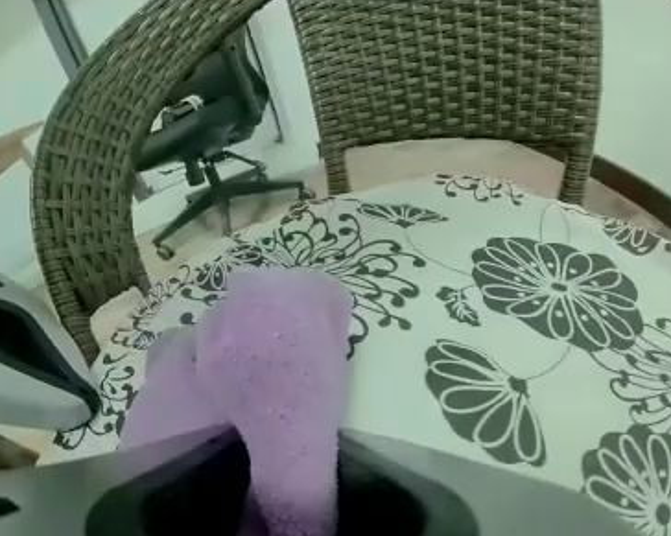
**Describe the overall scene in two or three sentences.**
A gripper at the bottom of the view holds a soft purple cloth or sponge-like item over a white surface with a dark floral pattern. A woven wicker chair with a curved arm stands around that surface. A black swivel chair on wheels is visible in the background at the upper left.

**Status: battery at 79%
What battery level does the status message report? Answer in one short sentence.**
The battery is at 79%.

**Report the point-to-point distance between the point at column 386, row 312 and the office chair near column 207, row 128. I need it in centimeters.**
80.4

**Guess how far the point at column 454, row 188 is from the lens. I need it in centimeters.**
23.3

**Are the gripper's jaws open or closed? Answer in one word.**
Closed

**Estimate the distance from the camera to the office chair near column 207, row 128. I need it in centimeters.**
70.9

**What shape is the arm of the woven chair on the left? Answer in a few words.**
A curved arch

